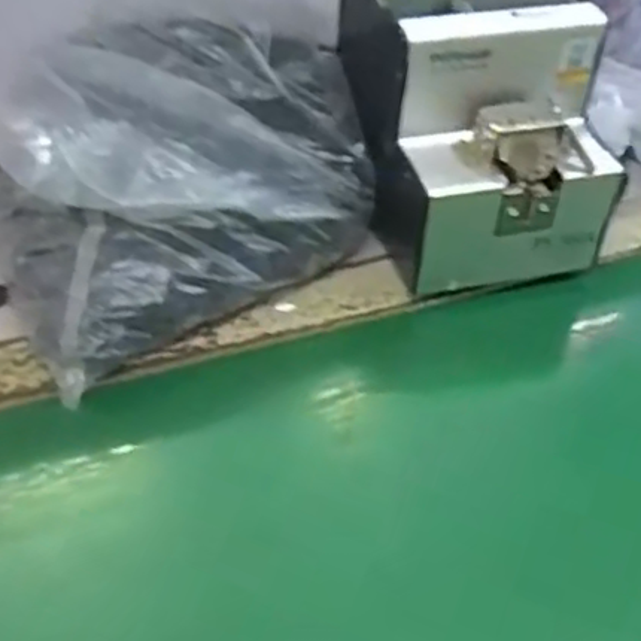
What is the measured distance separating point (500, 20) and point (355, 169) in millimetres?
125

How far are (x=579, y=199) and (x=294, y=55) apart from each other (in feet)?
0.684

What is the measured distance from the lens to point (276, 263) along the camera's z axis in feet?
1.723

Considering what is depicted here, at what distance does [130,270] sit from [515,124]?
0.771 ft

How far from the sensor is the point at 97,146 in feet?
1.584

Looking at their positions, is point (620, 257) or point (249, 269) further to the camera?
point (620, 257)

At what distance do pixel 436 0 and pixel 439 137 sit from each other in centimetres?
9.9

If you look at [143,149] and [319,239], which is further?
[319,239]

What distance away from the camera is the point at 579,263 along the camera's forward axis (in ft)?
1.840

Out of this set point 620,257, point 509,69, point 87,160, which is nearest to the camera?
point 87,160

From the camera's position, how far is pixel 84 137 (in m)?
0.478

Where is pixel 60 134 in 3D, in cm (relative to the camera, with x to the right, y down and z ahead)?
(-13.4, -9.5, 45.8)

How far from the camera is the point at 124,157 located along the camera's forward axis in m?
0.489

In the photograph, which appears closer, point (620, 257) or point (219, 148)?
point (219, 148)

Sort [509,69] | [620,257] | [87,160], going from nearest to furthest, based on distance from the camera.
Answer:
1. [87,160]
2. [509,69]
3. [620,257]

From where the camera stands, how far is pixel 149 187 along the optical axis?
1.533ft

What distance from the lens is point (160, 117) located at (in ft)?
1.613

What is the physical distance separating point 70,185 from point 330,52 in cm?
23.4

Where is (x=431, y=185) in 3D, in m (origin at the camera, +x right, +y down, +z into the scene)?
(0.063, -0.076, 0.505)

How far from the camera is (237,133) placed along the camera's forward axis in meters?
0.512

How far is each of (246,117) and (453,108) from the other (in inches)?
4.91

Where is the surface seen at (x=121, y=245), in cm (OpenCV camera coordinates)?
(-11.3, -4.2, 50.0)

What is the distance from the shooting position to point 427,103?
526mm
